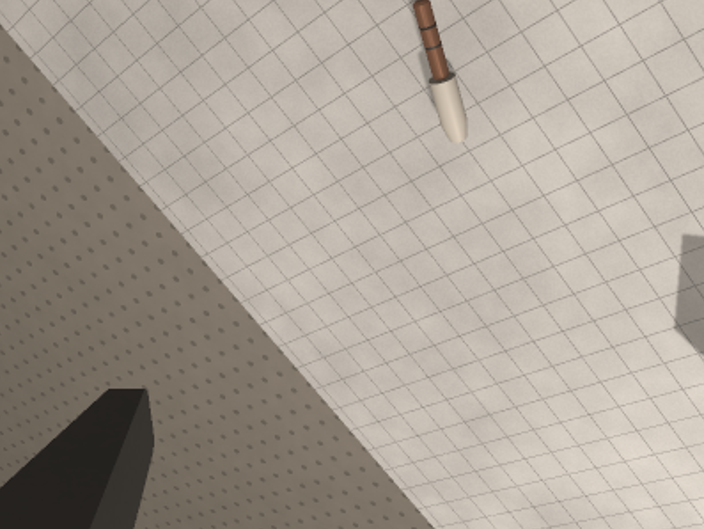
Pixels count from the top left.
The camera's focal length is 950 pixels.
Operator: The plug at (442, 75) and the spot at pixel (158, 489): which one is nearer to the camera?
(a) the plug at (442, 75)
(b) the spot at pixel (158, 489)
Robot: (a) the plug at (442, 75)
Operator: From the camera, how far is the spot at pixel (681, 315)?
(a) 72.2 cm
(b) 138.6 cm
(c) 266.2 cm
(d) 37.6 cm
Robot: (d) 37.6 cm
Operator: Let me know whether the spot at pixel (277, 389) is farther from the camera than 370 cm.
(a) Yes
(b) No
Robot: (b) No
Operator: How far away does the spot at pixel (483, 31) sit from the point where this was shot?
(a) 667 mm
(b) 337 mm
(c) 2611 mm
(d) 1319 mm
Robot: (b) 337 mm
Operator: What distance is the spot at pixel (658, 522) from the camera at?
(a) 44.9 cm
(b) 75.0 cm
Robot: (a) 44.9 cm
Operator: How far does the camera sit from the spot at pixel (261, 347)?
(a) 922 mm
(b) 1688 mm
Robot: (b) 1688 mm
